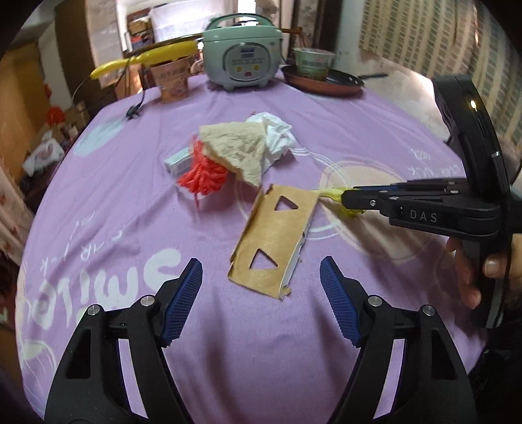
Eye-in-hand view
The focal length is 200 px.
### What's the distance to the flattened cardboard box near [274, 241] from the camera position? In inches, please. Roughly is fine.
7 in.

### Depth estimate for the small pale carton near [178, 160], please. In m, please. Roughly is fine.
0.23 m.

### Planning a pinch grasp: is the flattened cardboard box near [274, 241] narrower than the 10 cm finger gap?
Yes.

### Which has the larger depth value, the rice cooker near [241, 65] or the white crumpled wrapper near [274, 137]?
The rice cooker.

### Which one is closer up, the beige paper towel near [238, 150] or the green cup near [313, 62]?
The beige paper towel.

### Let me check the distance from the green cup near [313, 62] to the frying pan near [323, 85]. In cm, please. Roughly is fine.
7 cm.

